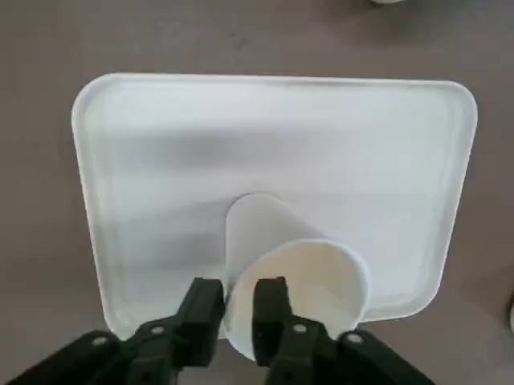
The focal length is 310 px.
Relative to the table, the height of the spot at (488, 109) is 0 mm.
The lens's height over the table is 236 mm.
